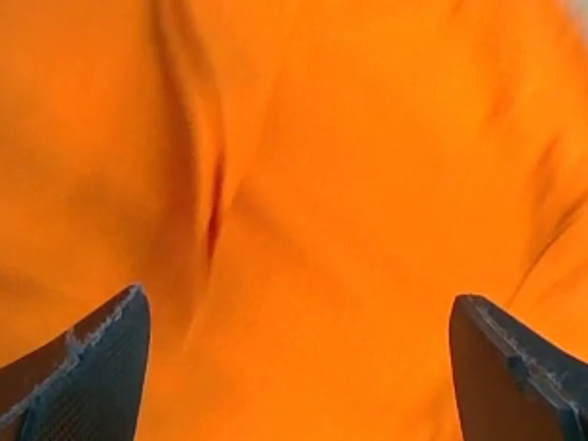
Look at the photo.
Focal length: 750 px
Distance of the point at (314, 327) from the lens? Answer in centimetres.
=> 23.6 cm
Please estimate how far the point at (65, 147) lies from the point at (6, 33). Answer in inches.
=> 1.3 in
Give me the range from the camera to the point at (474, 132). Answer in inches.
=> 10.5 in
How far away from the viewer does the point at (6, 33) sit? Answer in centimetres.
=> 20.2 cm
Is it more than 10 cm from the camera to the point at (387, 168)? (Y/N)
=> Y
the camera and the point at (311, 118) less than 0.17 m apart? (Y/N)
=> N
